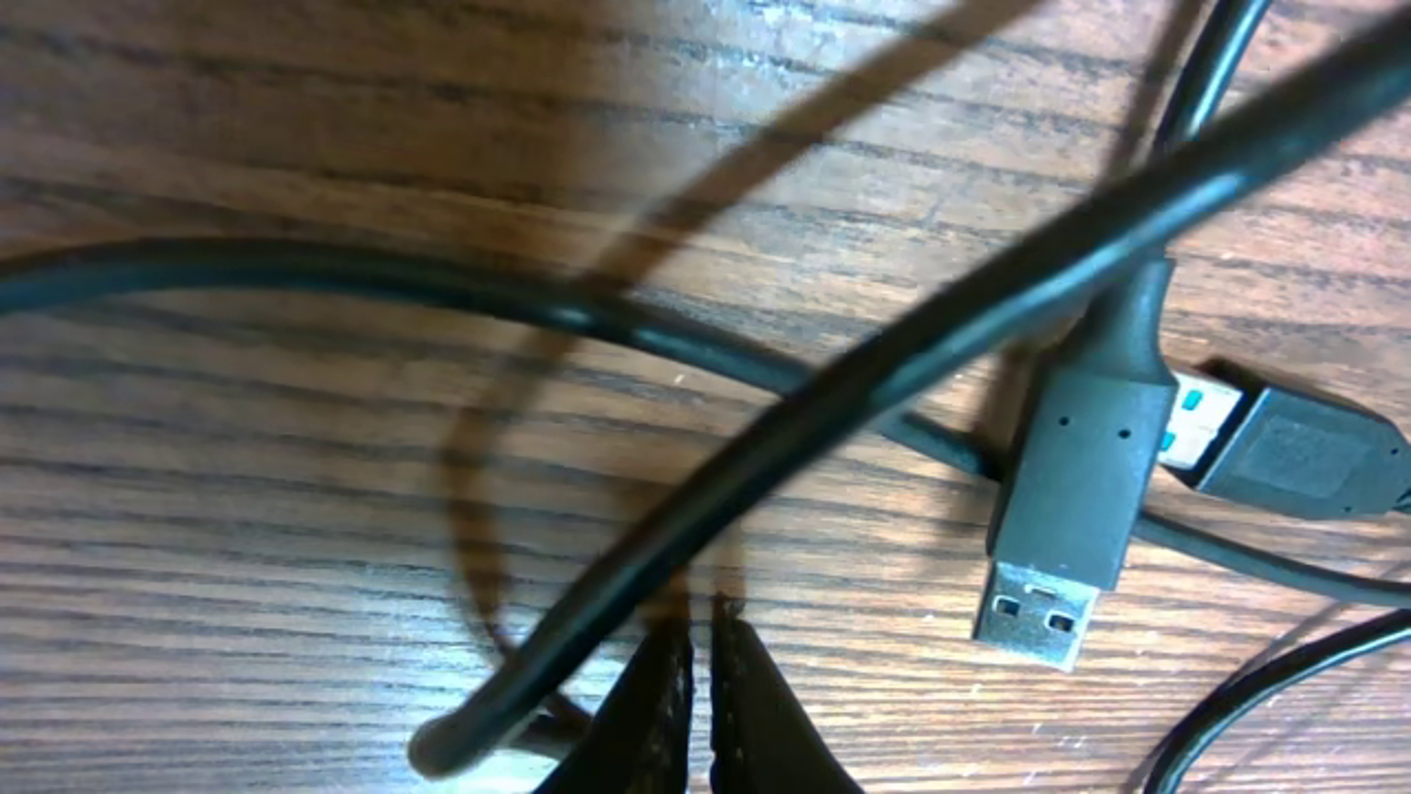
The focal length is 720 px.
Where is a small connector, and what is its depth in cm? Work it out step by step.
Pixel: (1037, 607)
Edges: (984, 597), (1084, 630)
Apparent span = √((1084 − 984)² + (630 − 597)²) = 105 px
Physical span ≈ 1.2 cm
Depth = focal length × physical span / apparent span = 720 × 1.2 / 105 = 8.2 cm
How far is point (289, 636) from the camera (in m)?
0.082
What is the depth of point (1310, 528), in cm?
11.3
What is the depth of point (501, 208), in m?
0.064
